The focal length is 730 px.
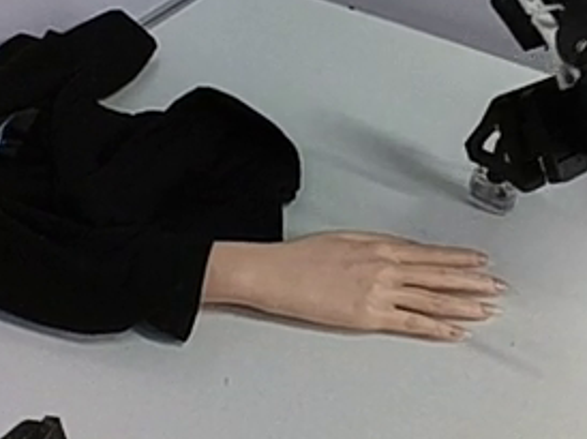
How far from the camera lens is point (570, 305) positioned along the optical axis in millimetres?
515

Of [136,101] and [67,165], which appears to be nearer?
[67,165]

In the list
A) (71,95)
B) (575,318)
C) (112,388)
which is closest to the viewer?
(112,388)

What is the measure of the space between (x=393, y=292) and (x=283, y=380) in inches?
3.74

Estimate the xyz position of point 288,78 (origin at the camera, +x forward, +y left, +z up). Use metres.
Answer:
(0.717, 0.006, 0.140)

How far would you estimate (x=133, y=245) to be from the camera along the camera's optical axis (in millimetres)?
485

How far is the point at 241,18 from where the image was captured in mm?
803

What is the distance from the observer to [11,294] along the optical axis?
477 mm

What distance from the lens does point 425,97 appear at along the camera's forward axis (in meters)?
0.701

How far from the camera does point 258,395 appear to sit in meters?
0.463

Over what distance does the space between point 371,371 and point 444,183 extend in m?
0.203

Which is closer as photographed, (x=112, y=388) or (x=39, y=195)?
(x=112, y=388)

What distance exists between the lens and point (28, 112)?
577 mm

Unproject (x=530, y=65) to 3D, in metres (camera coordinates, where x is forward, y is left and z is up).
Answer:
(0.761, -0.261, 0.166)

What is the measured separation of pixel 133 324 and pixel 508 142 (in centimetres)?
27.8

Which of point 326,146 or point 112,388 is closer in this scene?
point 112,388

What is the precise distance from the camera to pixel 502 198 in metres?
0.590

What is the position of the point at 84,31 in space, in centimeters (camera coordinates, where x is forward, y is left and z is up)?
(68.1, 20.8, 17.9)

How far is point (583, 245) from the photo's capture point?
0.559m

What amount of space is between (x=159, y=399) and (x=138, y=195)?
15.6 cm

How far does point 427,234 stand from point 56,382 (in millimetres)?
297

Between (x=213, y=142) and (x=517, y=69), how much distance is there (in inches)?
13.68

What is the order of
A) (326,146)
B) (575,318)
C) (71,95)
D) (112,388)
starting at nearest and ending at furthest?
(112,388) < (575,318) < (71,95) < (326,146)
